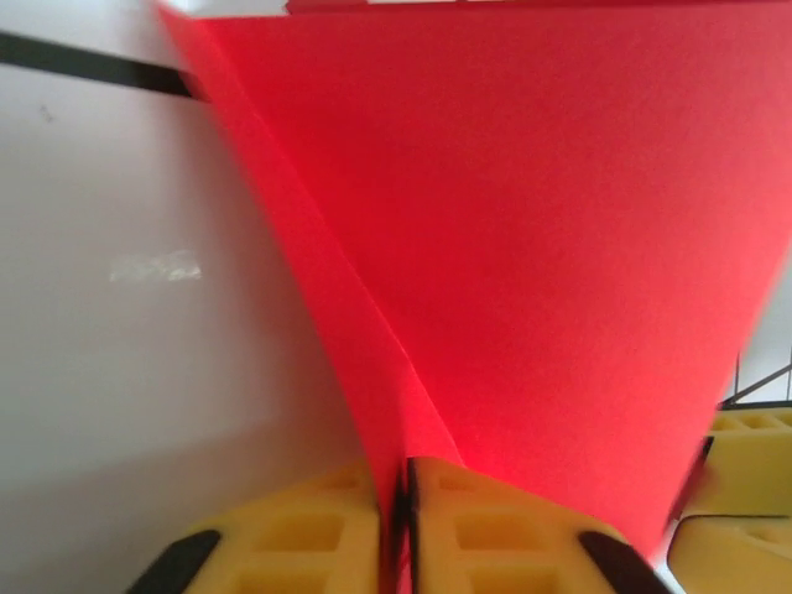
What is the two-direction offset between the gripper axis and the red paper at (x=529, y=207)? 2.5 cm right, 4.6 cm up.
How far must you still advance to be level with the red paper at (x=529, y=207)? 2.7 cm.
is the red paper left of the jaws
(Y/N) N.
